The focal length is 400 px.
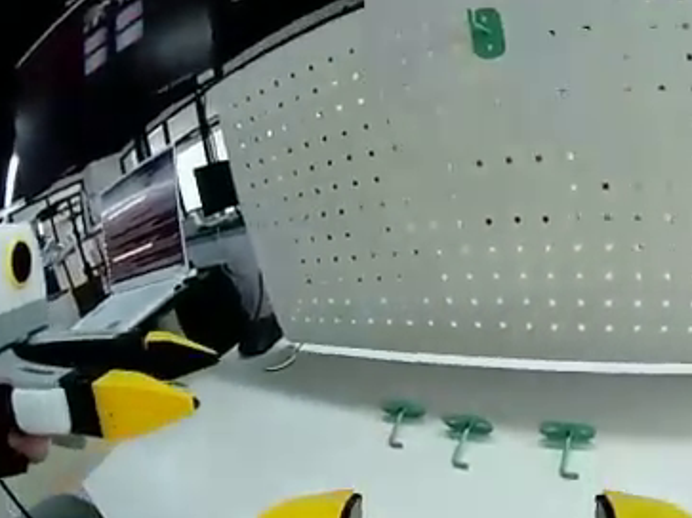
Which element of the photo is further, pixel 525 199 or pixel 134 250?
pixel 134 250

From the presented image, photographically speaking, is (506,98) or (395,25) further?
(395,25)

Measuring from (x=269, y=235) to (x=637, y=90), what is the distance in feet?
1.38

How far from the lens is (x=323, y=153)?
408 mm

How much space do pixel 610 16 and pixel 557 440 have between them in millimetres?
335

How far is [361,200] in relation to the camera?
1.317 ft

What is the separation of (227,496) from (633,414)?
36.8 cm

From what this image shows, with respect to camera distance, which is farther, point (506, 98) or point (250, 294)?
point (250, 294)

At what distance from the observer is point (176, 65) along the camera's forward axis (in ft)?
1.90

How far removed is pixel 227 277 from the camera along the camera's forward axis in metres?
2.67

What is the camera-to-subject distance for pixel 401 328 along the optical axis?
1.417 ft

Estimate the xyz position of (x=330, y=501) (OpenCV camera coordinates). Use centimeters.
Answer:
(-0.8, 6.3, 9.4)

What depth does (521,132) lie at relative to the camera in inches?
11.26

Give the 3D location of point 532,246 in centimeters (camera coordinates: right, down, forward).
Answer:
(15.5, -1.3, 31.3)

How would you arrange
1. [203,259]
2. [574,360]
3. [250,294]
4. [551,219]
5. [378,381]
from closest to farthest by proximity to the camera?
1. [551,219]
2. [574,360]
3. [378,381]
4. [250,294]
5. [203,259]

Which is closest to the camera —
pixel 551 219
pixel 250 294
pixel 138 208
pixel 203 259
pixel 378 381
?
pixel 551 219

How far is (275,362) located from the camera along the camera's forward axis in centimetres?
53.9

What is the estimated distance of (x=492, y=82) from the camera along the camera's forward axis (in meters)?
0.28

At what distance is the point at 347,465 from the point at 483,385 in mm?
151

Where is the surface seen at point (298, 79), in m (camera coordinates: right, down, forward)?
(-0.060, -0.187, 0.395)

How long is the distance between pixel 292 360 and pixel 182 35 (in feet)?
1.81

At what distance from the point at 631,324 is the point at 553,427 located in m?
0.12

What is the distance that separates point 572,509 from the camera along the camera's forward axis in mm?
194
